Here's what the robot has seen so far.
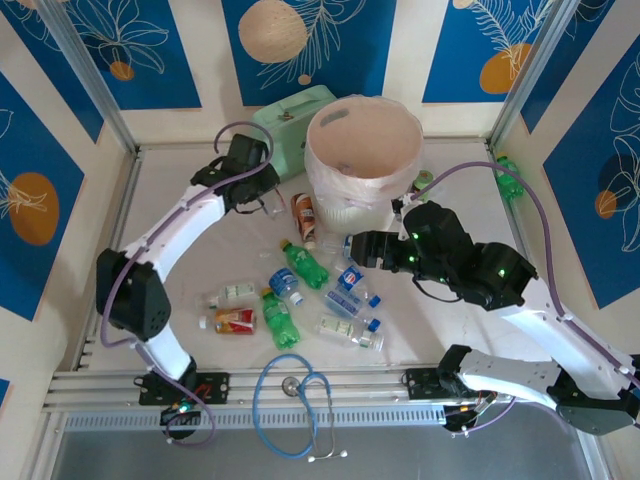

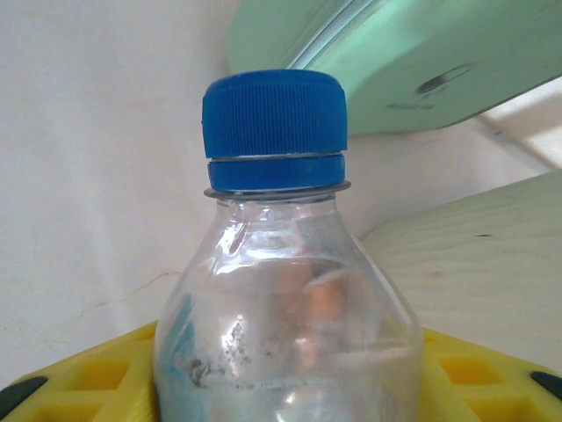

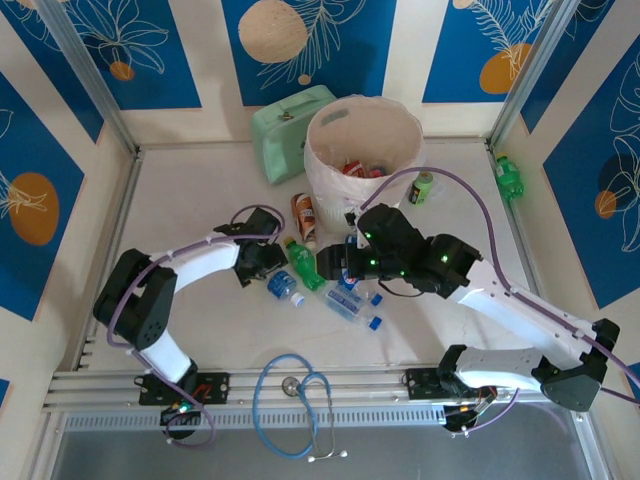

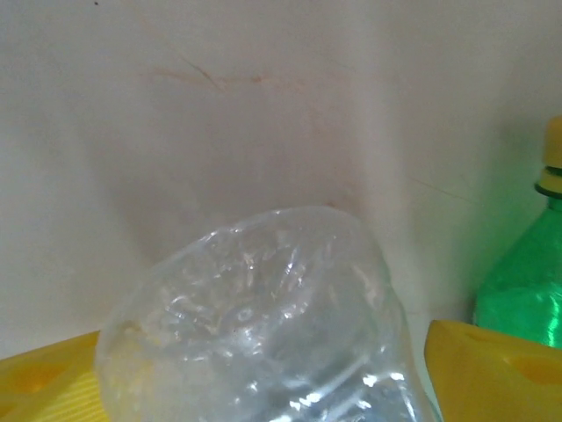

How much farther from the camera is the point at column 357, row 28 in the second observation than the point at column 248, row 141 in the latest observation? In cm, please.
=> 5.6 cm.
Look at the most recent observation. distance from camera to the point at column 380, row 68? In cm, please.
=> 9.7 cm.
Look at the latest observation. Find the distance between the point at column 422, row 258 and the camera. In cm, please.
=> 11.8 cm.
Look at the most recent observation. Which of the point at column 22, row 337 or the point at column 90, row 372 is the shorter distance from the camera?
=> The point at column 90, row 372.
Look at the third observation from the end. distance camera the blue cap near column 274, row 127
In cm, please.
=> 7.2 cm.
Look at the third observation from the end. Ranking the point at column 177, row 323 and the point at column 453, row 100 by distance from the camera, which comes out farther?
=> The point at column 453, row 100.
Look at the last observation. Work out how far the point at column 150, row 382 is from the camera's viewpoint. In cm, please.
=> 8.8 cm.
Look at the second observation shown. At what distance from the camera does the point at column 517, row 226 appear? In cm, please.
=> 18.4 cm.
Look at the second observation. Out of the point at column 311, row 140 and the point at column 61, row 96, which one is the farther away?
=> The point at column 61, row 96.
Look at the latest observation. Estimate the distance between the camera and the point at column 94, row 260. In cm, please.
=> 9.6 cm.
